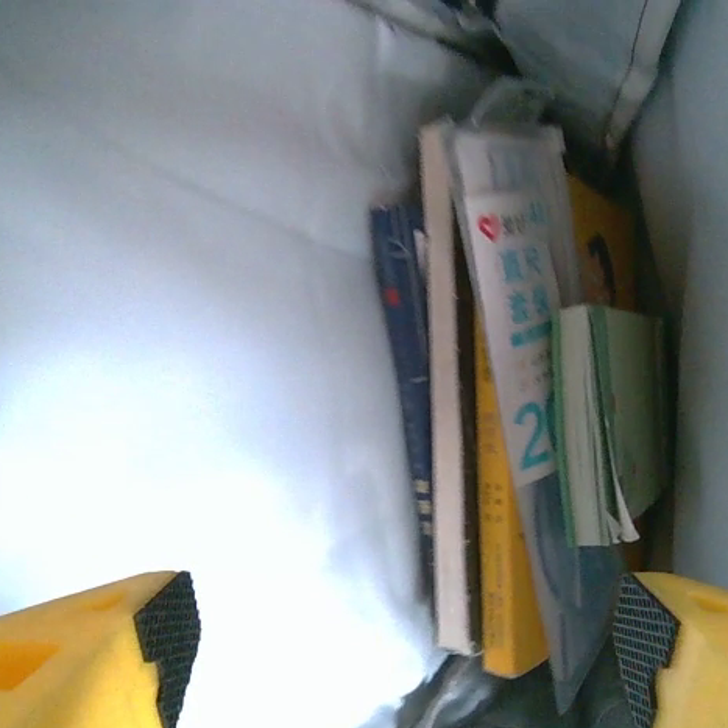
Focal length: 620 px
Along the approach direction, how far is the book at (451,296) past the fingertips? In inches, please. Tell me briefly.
6.1 in more.

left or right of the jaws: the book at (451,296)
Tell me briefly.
Hmm, right.

